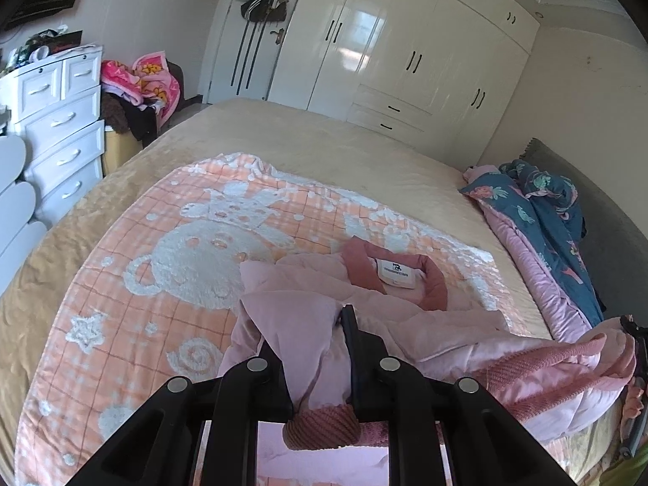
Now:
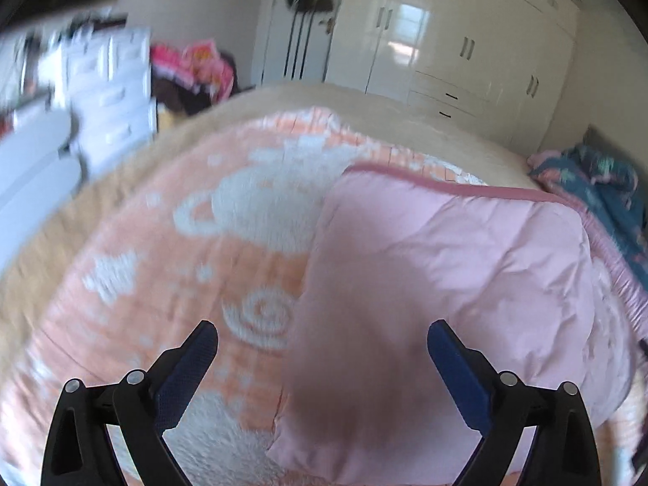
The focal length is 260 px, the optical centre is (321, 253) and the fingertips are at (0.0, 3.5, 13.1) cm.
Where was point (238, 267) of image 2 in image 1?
[174, 322]
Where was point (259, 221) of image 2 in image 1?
[187, 280]
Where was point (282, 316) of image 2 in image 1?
[206, 358]
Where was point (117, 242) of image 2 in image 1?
[85, 302]
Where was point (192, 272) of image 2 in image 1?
[142, 327]
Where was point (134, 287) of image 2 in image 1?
[103, 340]
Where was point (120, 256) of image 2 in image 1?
[89, 313]
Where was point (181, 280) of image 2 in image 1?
[135, 333]
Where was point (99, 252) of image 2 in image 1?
[73, 311]
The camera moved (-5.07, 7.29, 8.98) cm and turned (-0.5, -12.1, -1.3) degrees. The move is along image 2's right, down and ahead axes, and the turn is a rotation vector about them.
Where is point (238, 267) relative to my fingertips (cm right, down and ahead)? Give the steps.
Match in image 1: (174, 322)
Lens distortion: too large to triangulate
Depth by eye ~ 24.9 cm
Right of the camera ~ -8.3 cm
Down from the camera ~ 1.4 cm
Offset = (right, down, depth) - fingertips = (-8.3, 1.4, 24.9) - (0.0, 3.5, 13.1) = (-8.3, -2.1, 11.8) cm
Would closing now pinch that exact spot? no
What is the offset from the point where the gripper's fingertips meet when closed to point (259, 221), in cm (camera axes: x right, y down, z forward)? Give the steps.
Match in image 1: (187, 280)
Lens distortion: too large to triangulate
Depth by eye ~ 30.2 cm
Right of the camera ~ -7.4 cm
Down from the camera ~ -3.7 cm
Offset = (right, down, depth) - fingertips = (-7.4, -3.7, 30.2) - (0.0, 3.5, 13.1) = (-7.4, -7.2, 17.1) cm
Would closing now pinch that exact spot? no
